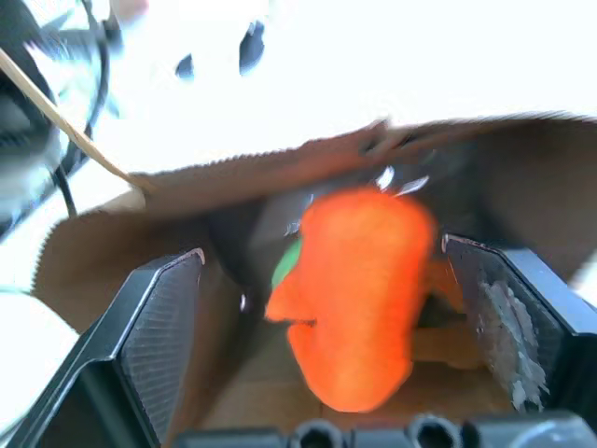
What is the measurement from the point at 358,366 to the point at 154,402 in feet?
0.316

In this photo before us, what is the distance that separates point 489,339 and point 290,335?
10.8 cm

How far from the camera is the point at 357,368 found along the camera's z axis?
0.480 ft

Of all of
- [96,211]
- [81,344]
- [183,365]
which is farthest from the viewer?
[96,211]

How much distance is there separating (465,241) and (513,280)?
21 millimetres

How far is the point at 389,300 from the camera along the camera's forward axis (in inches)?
5.73

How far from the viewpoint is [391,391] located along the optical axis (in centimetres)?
14.3

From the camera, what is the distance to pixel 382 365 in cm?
14.7

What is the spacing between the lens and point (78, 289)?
0.140 metres

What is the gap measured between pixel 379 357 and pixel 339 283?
0.033m

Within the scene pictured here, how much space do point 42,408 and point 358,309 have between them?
11.2 centimetres

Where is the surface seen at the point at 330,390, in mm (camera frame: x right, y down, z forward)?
(15, 68, 151)

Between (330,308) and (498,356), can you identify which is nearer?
(498,356)

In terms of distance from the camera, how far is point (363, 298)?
14.6 centimetres

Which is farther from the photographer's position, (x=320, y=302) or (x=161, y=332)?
(x=320, y=302)

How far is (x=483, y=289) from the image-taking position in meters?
0.083

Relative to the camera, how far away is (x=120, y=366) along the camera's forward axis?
2.38 inches

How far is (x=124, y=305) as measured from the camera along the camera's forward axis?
2.76 inches

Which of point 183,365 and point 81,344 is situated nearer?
point 81,344

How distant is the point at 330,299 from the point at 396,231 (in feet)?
0.126

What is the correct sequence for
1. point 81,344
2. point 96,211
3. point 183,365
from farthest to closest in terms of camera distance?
point 96,211
point 183,365
point 81,344

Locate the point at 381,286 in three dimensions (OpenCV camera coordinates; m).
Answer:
(0.035, 0.024, 0.145)

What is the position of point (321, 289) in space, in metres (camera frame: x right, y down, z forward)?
(0.012, 0.028, 0.157)
